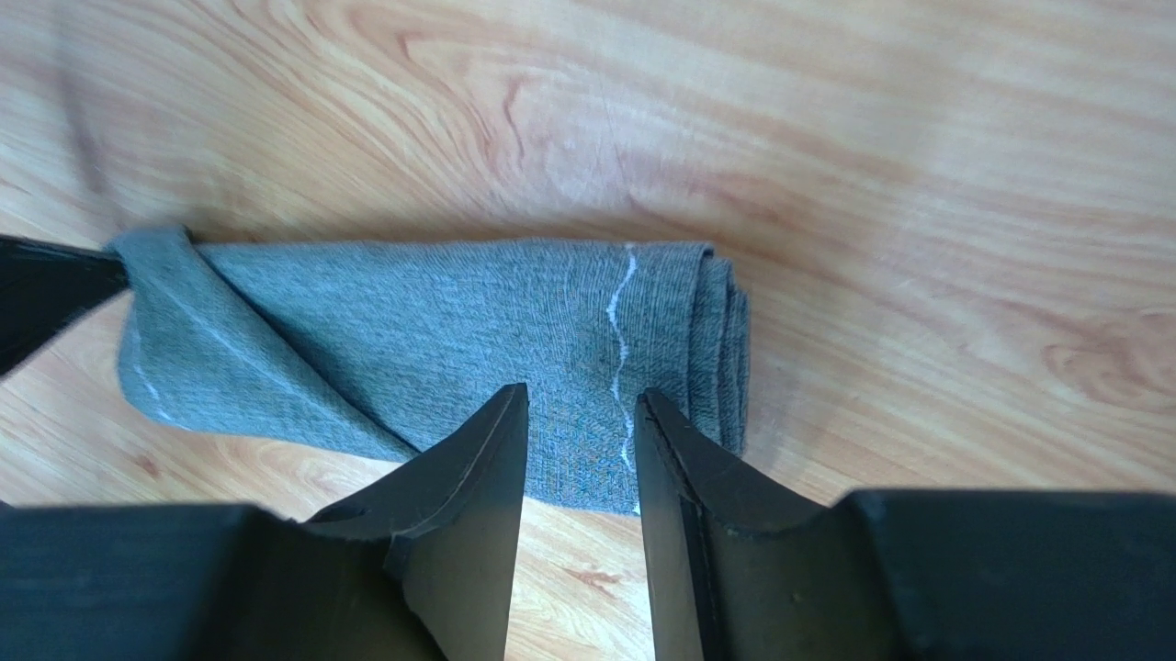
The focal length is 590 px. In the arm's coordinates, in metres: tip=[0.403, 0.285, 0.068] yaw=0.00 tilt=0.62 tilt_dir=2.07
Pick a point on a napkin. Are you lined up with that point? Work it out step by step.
Napkin: at (414, 330)
Spot straight below the gripper: (605, 361)
Gap right in the picture ≈ -0.068 m
Gap up in the picture ≈ -0.001 m
Picture right, in the arm's axes = (cos(yaw), sin(yaw)) = (cos(0.00), sin(0.00)) = (1.000, 0.000)
Picture up, in the arm's axes = (-sin(yaw), cos(yaw)) = (0.000, 1.000)
Move = gap right · picture right + gap up · picture up = -0.068 · (1.000, 0.000) + (-0.001) · (0.000, 1.000) = (-0.068, -0.001) m
New position = tip + move = (0.403, 0.285) + (-0.068, -0.001) = (0.335, 0.284) m
Distance to move = √((-0.068)² + (-0.001)²) = 0.068 m
Lined up (within 0.02 m)? 0.068 ≥ 0.02, so no
